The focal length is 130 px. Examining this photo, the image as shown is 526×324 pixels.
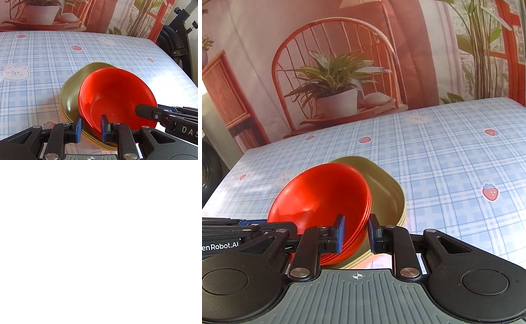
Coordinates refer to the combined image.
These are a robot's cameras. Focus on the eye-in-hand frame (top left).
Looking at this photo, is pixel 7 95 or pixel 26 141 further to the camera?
pixel 7 95

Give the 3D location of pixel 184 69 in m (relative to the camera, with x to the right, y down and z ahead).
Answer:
(0.579, -0.074, 0.767)

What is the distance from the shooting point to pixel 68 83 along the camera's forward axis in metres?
0.212

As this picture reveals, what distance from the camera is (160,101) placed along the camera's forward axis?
326 mm

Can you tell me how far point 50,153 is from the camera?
0.059 m

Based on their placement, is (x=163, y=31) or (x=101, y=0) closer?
(x=101, y=0)

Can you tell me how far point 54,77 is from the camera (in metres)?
0.276

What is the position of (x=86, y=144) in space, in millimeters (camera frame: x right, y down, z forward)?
(-19, 104, 195)

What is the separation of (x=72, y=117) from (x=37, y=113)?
7.2 centimetres

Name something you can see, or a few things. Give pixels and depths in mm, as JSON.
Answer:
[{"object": "table", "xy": [4, 64], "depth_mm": 254}, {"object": "exercise bike", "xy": [183, 36], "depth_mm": 741}]

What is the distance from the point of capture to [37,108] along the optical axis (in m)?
0.213

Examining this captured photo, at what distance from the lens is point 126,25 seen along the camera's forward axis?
679 mm

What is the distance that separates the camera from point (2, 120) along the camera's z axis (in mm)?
172

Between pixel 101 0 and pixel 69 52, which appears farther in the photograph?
pixel 101 0

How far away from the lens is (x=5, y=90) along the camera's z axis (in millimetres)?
212

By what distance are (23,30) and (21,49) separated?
23.1cm

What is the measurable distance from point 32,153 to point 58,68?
254mm

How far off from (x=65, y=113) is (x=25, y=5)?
46.7cm
